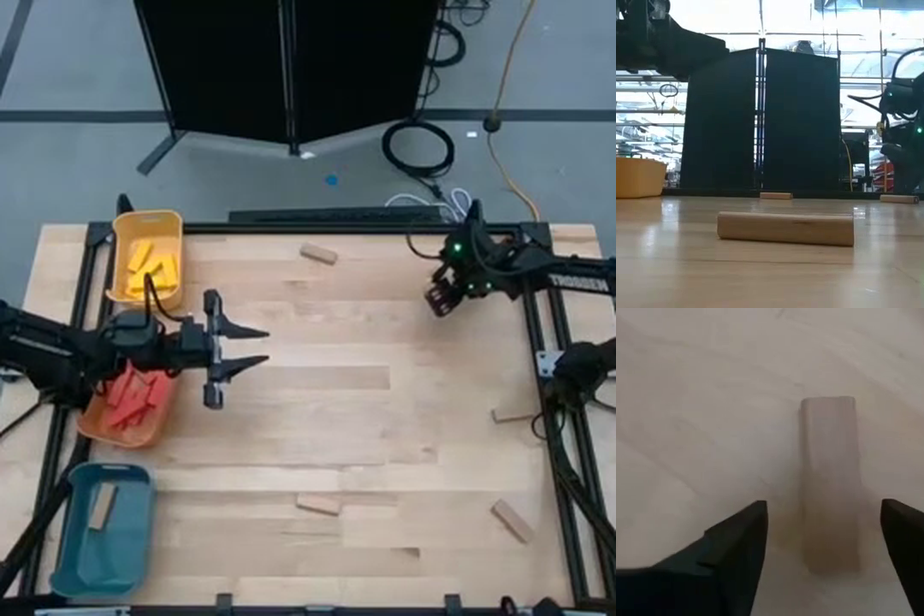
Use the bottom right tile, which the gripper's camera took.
shift to point the fingers at the tan block near x=829, y=479: 0.4 centimetres right / 0.1 centimetres up
fingertips to the tan block near x=829, y=479 along approach axis: 2.8 centimetres
